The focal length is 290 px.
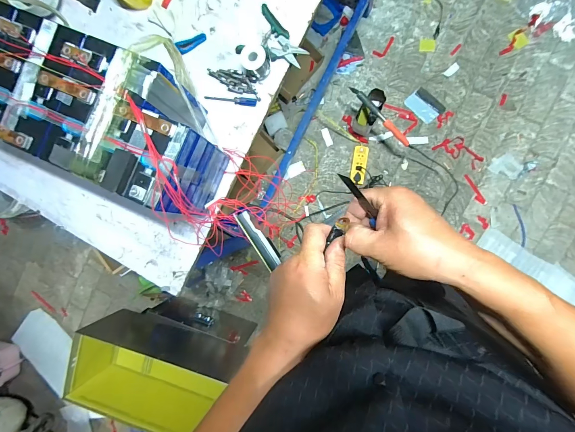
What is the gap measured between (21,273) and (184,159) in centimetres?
175.0

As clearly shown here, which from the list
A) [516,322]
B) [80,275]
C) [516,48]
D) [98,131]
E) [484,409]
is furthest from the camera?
[80,275]

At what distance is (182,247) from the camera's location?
70.0 centimetres

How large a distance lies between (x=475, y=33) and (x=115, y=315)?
2.004 metres

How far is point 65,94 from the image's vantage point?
1.619ft

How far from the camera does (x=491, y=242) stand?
121.1 centimetres

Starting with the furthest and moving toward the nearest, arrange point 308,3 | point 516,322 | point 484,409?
point 308,3 > point 516,322 > point 484,409

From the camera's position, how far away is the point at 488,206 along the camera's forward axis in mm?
1241

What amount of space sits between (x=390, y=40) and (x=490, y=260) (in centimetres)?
137.3

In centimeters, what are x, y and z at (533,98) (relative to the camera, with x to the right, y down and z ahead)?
(104.6, -49.9, 122.1)

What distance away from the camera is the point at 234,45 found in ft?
2.148

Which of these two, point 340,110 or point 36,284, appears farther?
point 36,284

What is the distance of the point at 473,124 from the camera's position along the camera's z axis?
4.119 feet

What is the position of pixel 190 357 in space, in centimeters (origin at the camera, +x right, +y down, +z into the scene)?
(-48.2, 69.9, 141.9)

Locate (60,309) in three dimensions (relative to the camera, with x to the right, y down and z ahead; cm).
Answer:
(-125.6, 51.7, 158.8)

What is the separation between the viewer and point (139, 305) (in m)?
1.481

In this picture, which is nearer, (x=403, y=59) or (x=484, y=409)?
(x=484, y=409)

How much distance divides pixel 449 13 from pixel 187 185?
142.2 cm

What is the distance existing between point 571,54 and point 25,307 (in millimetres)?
2926

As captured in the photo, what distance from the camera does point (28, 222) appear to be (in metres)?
1.543

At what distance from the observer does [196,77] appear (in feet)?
2.217

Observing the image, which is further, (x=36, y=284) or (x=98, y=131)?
(x=36, y=284)

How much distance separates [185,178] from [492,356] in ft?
1.610
